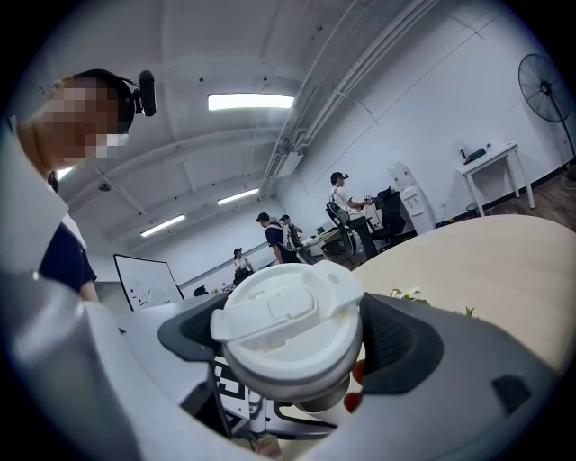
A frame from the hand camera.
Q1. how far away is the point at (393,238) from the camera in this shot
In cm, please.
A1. 193.8 cm.

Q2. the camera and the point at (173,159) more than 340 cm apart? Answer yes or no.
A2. No.

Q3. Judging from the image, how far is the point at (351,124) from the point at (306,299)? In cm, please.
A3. Close to 300.2 cm.

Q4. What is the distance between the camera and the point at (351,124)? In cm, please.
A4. Around 205.6 cm.

